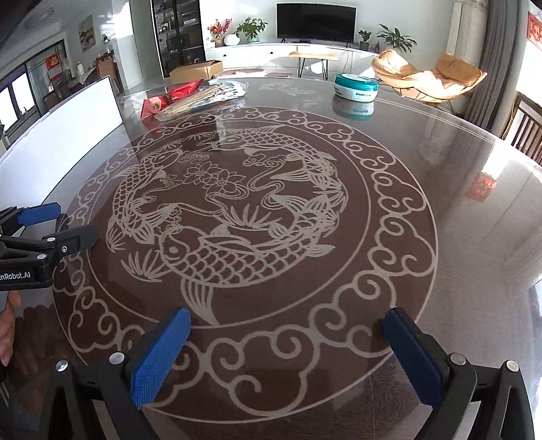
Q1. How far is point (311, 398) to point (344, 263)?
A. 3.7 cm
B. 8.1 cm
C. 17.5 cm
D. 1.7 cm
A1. B.

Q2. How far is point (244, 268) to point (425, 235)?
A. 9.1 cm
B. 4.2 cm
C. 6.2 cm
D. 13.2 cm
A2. D.

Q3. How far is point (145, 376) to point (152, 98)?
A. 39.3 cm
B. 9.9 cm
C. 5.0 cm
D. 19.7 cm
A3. A.

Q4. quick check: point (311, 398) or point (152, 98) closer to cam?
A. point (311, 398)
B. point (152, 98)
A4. A.

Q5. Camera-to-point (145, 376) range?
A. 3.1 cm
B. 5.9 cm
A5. B.

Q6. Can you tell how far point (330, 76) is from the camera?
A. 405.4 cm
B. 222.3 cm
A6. B.

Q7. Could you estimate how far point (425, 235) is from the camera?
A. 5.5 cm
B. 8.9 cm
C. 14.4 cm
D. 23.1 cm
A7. C.

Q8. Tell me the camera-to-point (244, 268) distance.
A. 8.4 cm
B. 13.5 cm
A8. B.

